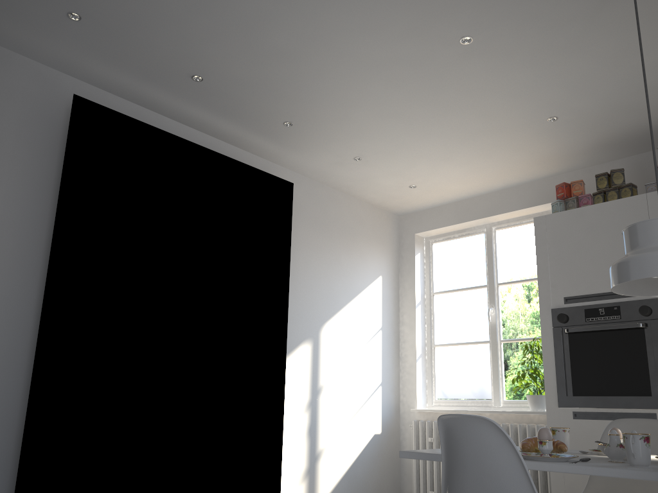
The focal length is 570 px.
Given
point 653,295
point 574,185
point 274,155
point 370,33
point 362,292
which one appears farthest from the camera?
point 362,292

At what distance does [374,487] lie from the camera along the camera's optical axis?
449 centimetres

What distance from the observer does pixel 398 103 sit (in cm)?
336

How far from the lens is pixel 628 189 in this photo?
3496mm

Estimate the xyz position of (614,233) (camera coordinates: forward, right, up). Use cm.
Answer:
(344, 173, 21)

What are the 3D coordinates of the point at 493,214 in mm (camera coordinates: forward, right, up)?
(4623, 1333, 444)

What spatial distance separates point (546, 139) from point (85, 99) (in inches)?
111

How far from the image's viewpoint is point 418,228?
512cm

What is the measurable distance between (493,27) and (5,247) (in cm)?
258

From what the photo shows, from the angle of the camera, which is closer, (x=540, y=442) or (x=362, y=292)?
(x=540, y=442)

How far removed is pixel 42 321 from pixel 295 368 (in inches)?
72.3

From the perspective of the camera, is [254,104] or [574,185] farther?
[574,185]

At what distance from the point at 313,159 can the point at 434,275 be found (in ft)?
5.52

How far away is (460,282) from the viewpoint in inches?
194

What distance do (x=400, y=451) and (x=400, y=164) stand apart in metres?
2.53

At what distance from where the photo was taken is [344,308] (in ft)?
14.9

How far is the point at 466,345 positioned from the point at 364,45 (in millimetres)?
2789

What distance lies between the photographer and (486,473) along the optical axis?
1665 mm

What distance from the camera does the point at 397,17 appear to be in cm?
263

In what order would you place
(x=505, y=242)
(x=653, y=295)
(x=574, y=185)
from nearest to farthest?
(x=653, y=295) → (x=574, y=185) → (x=505, y=242)

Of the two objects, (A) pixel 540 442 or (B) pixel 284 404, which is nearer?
(A) pixel 540 442

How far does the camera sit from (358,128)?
3.66 meters

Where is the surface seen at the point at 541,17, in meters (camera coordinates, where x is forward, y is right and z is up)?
(2.60, 0.97, 1.15)
